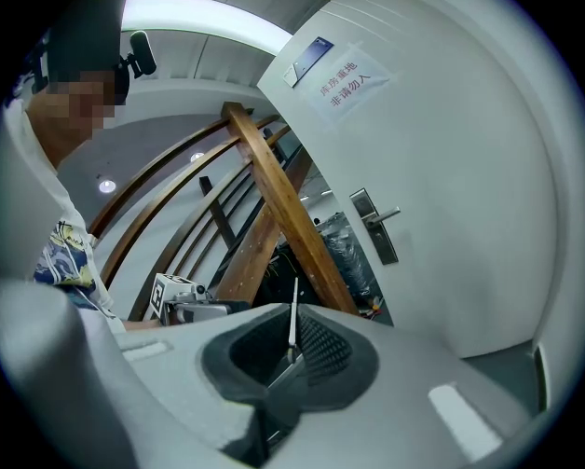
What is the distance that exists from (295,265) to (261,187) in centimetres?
74.0

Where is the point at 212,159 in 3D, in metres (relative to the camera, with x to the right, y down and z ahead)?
(-0.461, -0.431, 0.695)

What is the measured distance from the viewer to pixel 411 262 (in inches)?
17.43

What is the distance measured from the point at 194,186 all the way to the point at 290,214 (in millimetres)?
1896

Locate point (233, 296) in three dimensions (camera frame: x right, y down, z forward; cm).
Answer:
(-28.7, 29.9, 62.3)

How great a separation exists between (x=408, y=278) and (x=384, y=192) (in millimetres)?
363

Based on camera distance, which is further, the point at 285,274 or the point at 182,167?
the point at 182,167

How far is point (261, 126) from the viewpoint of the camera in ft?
3.458

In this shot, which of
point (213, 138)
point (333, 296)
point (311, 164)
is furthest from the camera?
point (213, 138)

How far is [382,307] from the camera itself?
1142 millimetres

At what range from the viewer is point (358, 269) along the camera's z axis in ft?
3.902

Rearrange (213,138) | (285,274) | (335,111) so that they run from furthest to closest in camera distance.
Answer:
(213,138)
(285,274)
(335,111)

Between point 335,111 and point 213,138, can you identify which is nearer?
point 335,111

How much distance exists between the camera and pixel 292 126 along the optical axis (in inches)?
22.60

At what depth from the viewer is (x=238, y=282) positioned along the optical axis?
658 mm

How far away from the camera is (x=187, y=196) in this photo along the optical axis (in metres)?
1.736

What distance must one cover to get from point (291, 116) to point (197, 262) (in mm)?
1800

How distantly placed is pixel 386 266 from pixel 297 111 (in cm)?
79.2

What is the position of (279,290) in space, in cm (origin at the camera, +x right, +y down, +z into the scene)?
(-11.1, 49.0, 118.0)

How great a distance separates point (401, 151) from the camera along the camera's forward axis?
352mm

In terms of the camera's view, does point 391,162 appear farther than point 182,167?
No

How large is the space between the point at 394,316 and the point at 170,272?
2115 mm

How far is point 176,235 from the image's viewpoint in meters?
0.475
